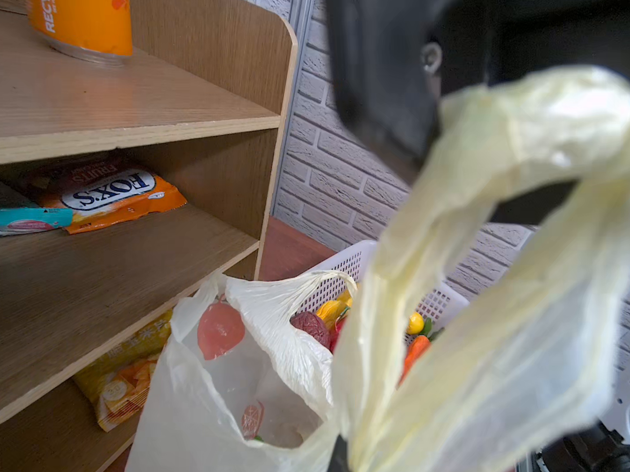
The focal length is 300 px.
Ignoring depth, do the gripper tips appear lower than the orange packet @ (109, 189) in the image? yes
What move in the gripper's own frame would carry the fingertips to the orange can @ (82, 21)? 20.5 centimeters to the left, then 14.6 centimeters up, then 23.1 centimeters forward
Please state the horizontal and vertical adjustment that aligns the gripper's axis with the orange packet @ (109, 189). 27.8 centimeters to the left, then 1.2 centimeters up
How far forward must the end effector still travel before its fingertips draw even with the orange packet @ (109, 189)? 29.4 centimeters
